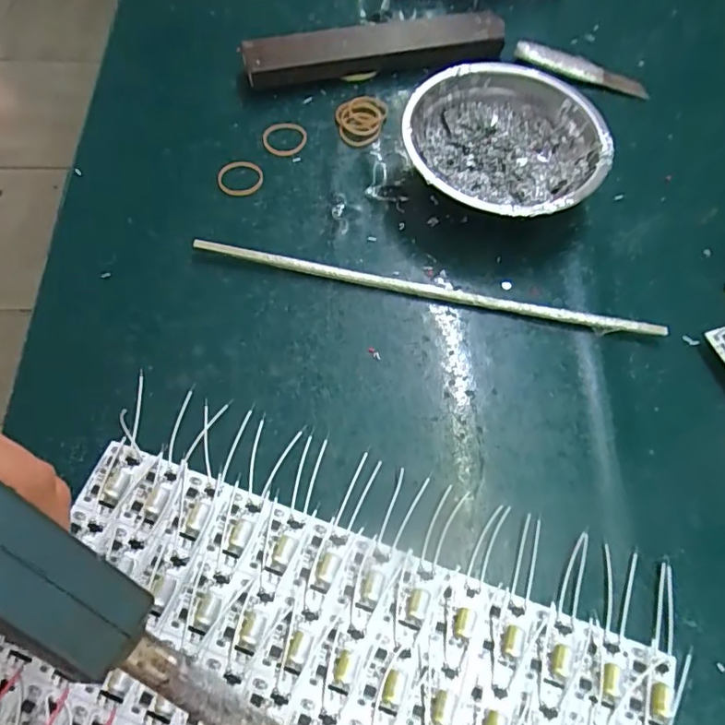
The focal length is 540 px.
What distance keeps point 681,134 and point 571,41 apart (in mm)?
118

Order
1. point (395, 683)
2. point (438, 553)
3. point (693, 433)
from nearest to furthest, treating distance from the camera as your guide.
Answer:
point (395, 683) → point (438, 553) → point (693, 433)

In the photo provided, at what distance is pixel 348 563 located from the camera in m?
0.257

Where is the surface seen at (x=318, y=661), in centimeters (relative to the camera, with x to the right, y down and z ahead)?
(-2.0, 13.3, 23.9)

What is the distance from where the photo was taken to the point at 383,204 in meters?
0.352

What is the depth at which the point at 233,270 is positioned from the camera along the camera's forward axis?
330 mm

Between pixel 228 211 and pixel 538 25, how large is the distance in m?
0.303

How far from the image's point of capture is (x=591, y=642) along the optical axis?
0.247 meters

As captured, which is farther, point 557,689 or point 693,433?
point 693,433

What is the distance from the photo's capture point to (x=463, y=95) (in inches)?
14.31

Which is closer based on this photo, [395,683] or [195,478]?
[395,683]

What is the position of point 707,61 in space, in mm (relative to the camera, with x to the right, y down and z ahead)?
(275, -240, 428)

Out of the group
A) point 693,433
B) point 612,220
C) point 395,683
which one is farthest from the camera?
point 612,220

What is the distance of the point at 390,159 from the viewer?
1.224 ft

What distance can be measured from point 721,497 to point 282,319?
0.832 ft

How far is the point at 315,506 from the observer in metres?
0.267

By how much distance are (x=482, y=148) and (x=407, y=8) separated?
0.177 meters

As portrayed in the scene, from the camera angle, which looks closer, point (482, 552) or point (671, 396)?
point (482, 552)

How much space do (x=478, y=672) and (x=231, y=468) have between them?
150 millimetres

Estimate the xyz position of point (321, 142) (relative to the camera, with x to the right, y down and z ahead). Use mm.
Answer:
(-29, -154, 376)

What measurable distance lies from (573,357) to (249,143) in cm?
25.8

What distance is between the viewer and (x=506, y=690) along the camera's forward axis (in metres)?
0.237

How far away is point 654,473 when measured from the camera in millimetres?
282
